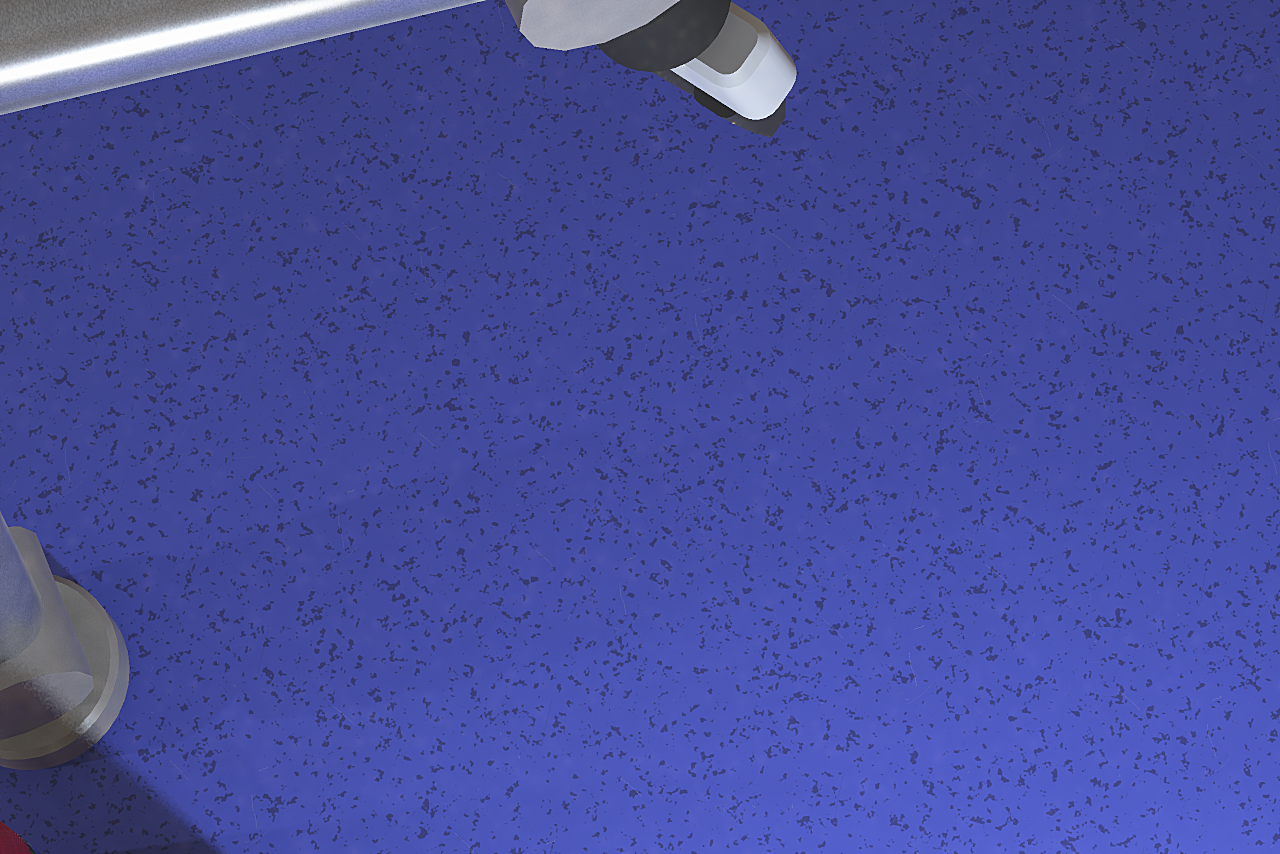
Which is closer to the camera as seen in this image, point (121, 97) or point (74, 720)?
point (74, 720)

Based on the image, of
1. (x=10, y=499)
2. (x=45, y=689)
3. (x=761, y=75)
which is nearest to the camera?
(x=761, y=75)

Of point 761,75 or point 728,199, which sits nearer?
point 761,75

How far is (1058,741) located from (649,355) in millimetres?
336

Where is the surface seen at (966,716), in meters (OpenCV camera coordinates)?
(0.187, 0.166, 1.793)

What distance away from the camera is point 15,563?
1.634 m

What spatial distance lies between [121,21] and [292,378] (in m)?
0.726

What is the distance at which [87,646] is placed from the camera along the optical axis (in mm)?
1809

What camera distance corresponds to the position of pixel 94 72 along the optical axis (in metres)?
1.184

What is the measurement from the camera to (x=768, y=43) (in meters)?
1.387

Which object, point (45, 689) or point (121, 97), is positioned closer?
point (45, 689)

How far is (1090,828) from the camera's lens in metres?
1.767

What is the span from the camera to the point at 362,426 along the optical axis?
6.162 ft

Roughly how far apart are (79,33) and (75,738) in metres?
0.714

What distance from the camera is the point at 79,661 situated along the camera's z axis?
5.682ft

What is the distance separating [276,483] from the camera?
1871mm

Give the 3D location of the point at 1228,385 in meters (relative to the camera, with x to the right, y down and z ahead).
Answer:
(0.348, -0.025, 1.846)

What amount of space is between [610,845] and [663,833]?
0.102 ft

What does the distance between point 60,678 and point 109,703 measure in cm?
8.8

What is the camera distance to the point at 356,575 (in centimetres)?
184.8

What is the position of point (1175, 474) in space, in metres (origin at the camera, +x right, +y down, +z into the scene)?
(0.314, 0.028, 1.831)

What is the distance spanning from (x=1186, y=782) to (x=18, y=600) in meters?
0.659

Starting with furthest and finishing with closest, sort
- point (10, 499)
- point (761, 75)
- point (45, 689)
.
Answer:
1. point (10, 499)
2. point (45, 689)
3. point (761, 75)
